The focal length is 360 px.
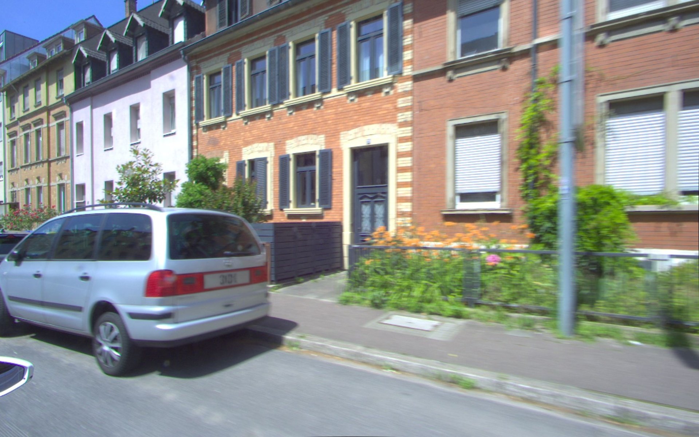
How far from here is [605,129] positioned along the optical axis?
666 centimetres

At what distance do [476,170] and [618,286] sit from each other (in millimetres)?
3775

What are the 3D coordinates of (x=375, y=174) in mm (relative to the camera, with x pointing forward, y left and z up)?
(11046, -782, 1495)

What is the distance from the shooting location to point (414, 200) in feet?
29.0

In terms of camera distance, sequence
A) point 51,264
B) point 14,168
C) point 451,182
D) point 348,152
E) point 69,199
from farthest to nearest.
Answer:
point 14,168 > point 69,199 > point 348,152 > point 451,182 > point 51,264

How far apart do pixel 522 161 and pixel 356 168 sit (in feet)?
13.7

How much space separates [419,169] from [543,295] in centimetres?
425

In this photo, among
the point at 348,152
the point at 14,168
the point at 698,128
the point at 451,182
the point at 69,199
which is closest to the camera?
the point at 698,128

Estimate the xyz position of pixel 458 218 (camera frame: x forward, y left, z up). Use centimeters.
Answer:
(826, -252, 15)

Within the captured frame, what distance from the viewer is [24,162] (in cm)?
2328

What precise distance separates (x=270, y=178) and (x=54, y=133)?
17992mm

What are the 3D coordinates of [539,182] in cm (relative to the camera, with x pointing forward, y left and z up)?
(724, -384, 82)

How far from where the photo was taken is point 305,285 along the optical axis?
26.5ft

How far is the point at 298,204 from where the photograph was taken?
36.6ft

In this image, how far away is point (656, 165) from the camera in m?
6.38

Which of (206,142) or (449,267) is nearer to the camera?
(449,267)

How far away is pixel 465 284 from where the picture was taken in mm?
5548

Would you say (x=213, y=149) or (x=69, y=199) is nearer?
(x=213, y=149)

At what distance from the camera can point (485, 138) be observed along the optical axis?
318 inches

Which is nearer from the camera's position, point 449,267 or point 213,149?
point 449,267

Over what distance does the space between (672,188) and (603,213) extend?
1.05 metres

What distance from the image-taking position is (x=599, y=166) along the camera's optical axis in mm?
6691

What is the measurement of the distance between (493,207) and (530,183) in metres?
0.93
